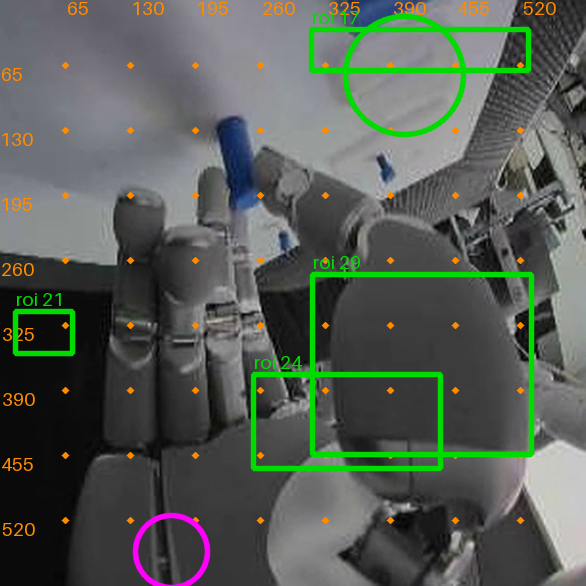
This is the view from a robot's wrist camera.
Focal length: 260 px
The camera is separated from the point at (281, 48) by 10.2 cm.
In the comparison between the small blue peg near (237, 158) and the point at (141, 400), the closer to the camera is the point at (141, 400).
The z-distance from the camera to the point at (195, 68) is 9.5 cm.
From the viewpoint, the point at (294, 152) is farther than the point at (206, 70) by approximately 8.4 cm.
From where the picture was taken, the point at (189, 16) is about 7.3 cm away.
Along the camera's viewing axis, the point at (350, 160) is 20.8 cm out.
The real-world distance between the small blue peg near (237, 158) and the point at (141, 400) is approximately 9.4 cm.
